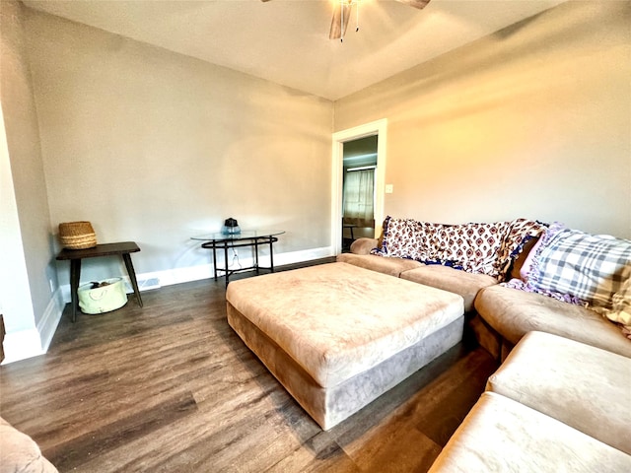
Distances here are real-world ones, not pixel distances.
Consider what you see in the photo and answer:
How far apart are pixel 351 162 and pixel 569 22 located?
5459 mm

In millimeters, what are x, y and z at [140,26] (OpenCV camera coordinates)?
(-1708, -2054, 2490)

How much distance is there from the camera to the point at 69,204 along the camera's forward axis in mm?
2555

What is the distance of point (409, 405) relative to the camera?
4.35ft

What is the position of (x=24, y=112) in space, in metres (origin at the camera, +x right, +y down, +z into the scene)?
(-2.26, -0.96, 1.98)

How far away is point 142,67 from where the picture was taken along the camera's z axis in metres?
2.78

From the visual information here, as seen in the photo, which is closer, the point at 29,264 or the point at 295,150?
the point at 29,264

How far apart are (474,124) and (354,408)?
2964mm

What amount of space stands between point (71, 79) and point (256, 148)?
6.40 ft

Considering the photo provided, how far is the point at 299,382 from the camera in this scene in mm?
1274

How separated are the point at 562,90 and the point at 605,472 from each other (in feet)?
9.20

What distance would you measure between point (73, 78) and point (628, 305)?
15.0 ft

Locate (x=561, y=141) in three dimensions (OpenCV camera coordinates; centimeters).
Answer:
(214, -83, 222)

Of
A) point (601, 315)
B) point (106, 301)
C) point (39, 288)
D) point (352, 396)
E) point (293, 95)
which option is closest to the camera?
point (352, 396)

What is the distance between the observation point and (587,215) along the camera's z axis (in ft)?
7.00

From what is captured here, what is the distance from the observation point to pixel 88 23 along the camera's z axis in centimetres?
246

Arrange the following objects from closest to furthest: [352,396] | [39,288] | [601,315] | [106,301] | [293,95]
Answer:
[352,396] → [601,315] → [39,288] → [106,301] → [293,95]

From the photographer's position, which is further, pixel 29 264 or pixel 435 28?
pixel 435 28

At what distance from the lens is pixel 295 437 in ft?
3.78

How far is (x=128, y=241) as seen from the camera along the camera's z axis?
9.26ft

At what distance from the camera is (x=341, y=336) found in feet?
3.96

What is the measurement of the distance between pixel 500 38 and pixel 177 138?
3592mm

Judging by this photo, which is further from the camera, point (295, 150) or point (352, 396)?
point (295, 150)
